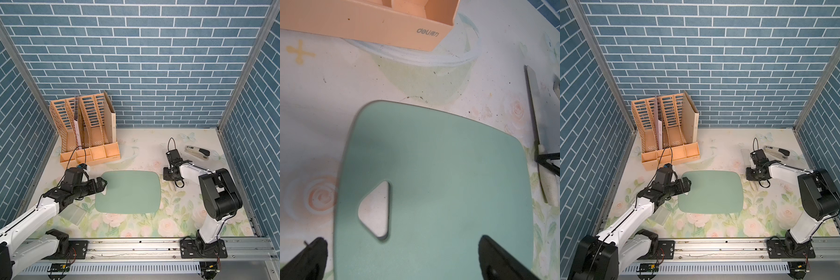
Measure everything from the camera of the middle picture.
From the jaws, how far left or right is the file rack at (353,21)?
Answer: 1.9 inches left.
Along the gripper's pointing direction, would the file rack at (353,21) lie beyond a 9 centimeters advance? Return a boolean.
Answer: True
